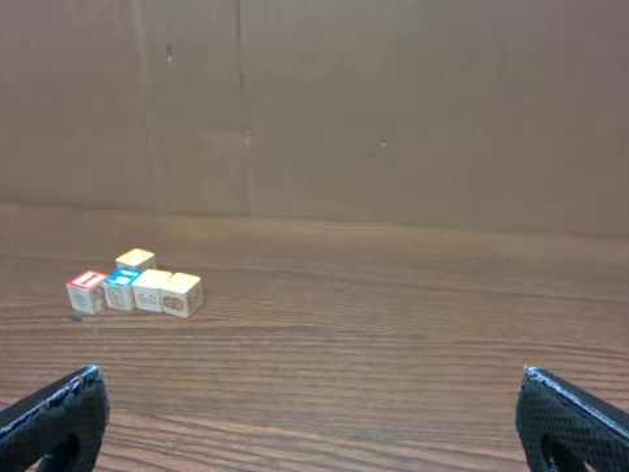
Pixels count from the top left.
If the end effector travels 67 cm straight along where it's pointed, does it stop short of the whitish block at (87, 296)?
a: No b: Yes
a: No

how much left or right till im lined up with the whitish block at (87, 296)
a: 22.1 cm to the left b: 22.1 cm to the right
a: 22.1 cm to the left

